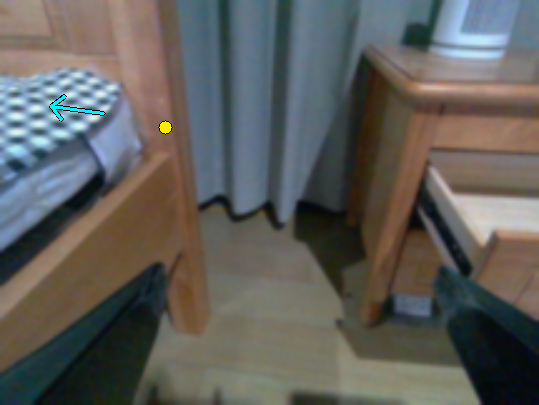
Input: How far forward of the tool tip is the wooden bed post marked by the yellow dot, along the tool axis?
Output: 34.3 centimeters
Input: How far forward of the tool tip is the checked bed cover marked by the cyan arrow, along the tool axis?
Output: 25.4 centimeters
